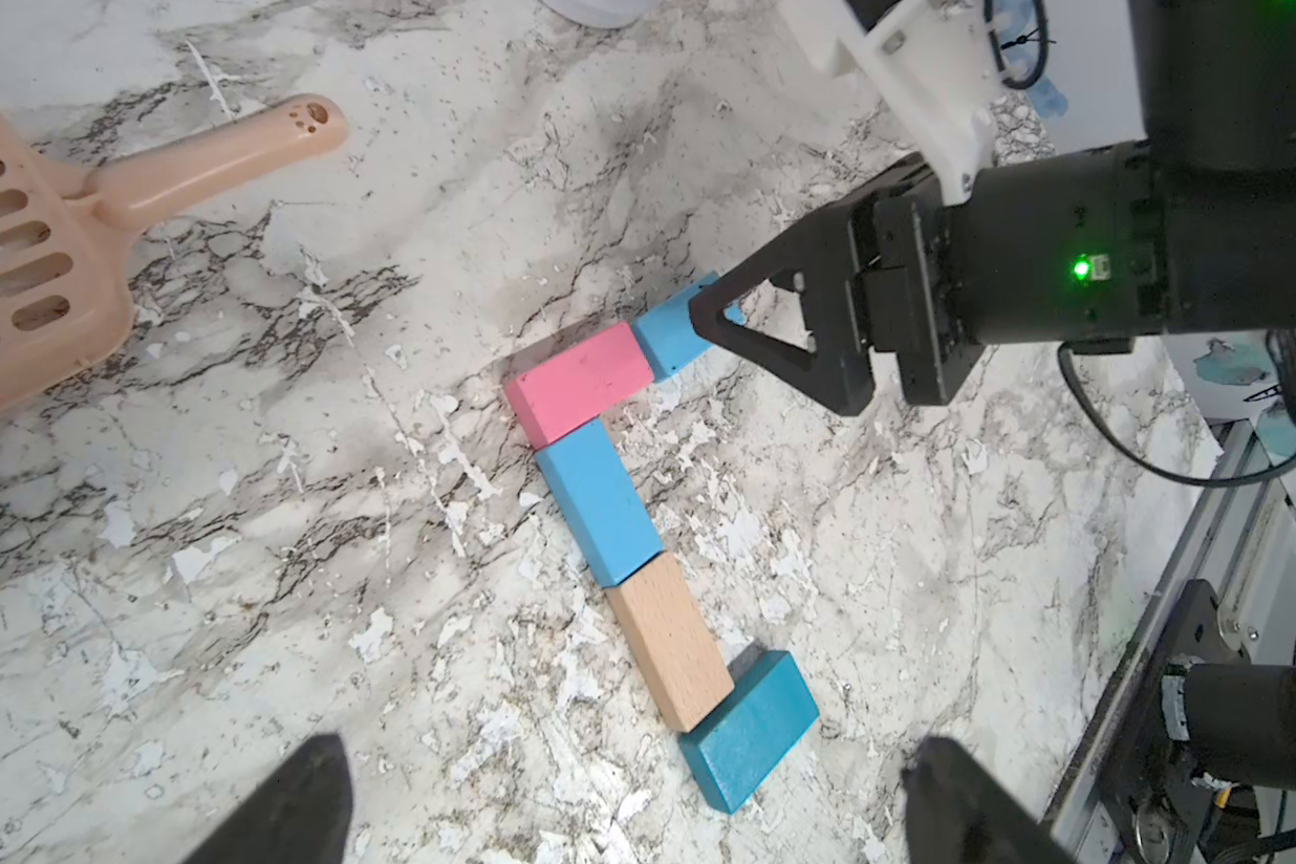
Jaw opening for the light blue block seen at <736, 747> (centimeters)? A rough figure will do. 3 cm.
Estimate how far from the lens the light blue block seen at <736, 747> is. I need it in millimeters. 283 mm.
